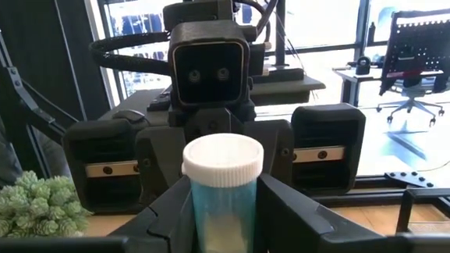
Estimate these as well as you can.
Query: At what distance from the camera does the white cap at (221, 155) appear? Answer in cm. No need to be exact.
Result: 9
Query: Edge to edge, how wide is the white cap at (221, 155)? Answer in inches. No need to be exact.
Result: 1
